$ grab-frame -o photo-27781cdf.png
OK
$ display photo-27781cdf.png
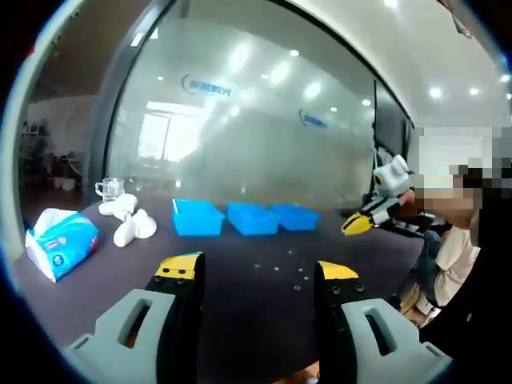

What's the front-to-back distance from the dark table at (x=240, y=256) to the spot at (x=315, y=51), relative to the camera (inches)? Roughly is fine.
22 inches
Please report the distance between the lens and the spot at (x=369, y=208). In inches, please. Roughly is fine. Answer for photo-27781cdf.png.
13 inches
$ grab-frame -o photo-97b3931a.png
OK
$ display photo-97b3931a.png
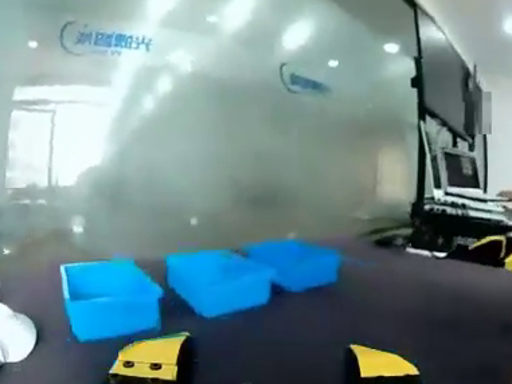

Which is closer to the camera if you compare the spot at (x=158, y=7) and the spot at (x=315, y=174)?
the spot at (x=158, y=7)
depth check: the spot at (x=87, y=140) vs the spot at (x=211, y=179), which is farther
the spot at (x=211, y=179)
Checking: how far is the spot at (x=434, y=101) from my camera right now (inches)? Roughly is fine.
28 inches
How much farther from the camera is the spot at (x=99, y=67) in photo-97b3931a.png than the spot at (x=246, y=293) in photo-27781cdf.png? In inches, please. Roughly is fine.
13 inches
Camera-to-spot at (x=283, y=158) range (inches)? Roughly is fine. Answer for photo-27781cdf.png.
35 inches
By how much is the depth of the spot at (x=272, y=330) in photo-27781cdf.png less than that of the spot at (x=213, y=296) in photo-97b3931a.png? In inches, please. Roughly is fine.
8 inches
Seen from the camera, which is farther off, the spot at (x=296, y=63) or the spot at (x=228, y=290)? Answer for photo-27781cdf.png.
the spot at (x=296, y=63)
